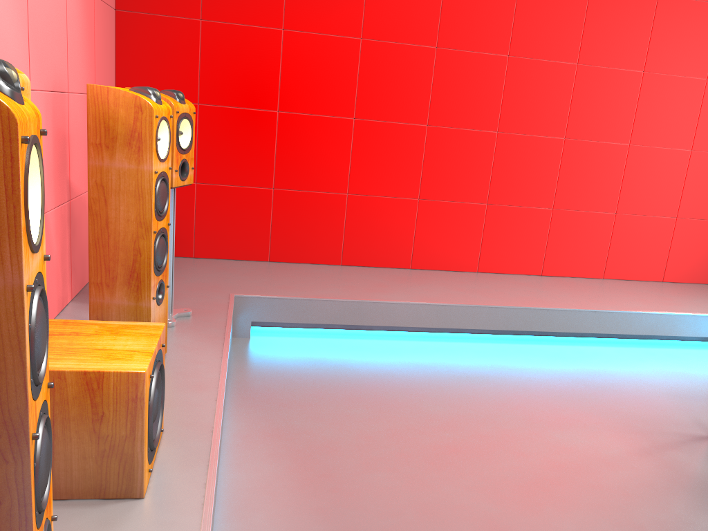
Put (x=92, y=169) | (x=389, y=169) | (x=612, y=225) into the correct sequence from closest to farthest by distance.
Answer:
1. (x=92, y=169)
2. (x=389, y=169)
3. (x=612, y=225)

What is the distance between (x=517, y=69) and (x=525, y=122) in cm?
35

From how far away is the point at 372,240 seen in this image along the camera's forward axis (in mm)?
4265

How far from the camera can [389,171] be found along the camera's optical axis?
13.6 ft

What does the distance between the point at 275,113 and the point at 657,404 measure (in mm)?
2777

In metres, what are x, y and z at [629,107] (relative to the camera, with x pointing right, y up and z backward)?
(1.94, 1.11, -4.31)

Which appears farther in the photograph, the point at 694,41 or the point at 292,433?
the point at 694,41

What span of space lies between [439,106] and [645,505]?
2.74m

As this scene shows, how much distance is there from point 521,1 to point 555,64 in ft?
1.56

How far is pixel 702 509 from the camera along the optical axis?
223 centimetres

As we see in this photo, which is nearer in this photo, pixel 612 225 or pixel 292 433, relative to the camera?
pixel 292 433

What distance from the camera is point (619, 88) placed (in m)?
4.27

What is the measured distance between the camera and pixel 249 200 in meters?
4.06

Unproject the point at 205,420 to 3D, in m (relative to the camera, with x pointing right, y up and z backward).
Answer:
(-0.49, -0.51, -2.03)

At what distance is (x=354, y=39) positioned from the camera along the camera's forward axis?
391 centimetres

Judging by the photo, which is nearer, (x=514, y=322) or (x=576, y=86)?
(x=514, y=322)

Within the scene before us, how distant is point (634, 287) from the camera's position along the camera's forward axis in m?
4.43

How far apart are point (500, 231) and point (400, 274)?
81cm

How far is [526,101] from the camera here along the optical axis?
419 centimetres

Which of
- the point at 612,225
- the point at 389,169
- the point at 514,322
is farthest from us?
the point at 612,225

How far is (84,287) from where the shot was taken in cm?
328

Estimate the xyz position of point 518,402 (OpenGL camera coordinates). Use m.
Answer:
(0.79, -0.66, -2.96)

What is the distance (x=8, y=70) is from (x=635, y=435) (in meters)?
2.78
